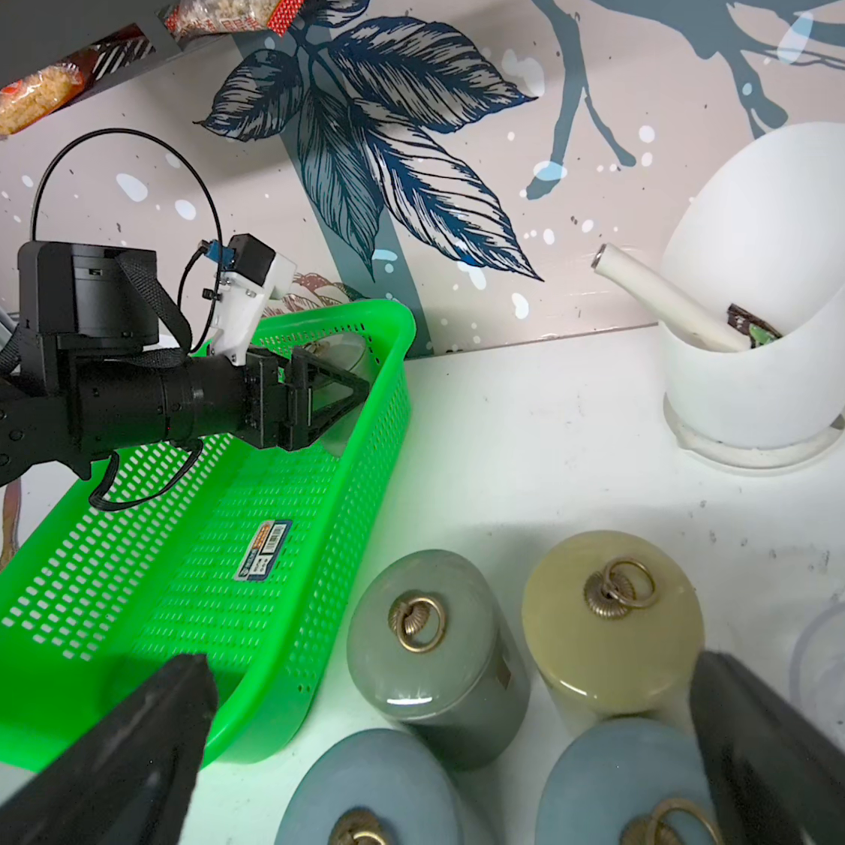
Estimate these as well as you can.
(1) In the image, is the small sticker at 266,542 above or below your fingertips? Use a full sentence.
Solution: The small sticker at 266,542 appears above the fingertips in the image.
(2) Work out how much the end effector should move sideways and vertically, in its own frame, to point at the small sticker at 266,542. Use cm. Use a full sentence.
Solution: The gripper should go 15.9 cm to the left and 21.9 cm down.
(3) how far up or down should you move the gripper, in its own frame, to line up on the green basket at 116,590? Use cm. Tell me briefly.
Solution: The gripper should go 23.8 cm down.
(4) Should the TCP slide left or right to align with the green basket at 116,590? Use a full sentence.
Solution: Relative to my fingers, the green basket is on my left.
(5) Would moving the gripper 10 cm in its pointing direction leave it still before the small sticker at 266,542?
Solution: yep
